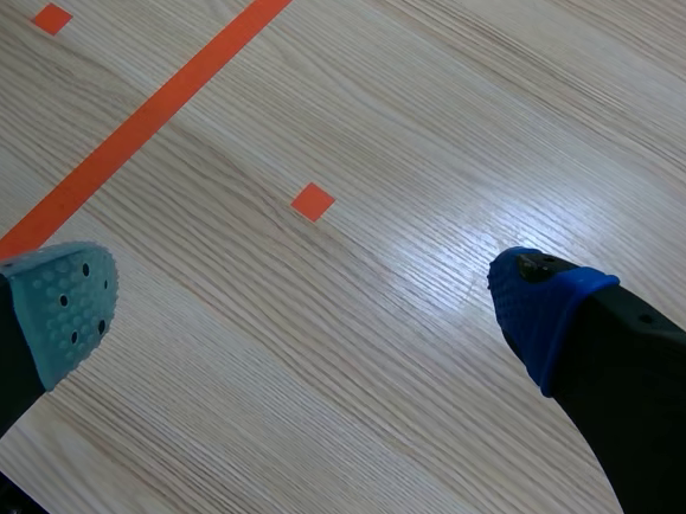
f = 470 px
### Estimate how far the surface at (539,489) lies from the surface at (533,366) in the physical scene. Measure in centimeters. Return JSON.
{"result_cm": 20.0}

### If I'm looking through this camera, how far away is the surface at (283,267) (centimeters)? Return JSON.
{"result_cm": 28.0}

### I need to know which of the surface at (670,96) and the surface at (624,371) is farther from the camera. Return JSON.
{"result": "surface at (670,96)"}

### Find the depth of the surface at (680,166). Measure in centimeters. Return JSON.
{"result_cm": 32.2}

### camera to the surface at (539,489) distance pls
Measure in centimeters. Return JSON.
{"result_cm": 25.3}

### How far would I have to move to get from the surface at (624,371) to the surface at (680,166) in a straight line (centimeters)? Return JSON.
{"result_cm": 32.7}

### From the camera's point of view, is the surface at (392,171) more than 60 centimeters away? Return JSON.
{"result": false}

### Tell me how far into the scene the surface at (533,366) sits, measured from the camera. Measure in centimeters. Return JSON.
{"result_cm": 9.7}

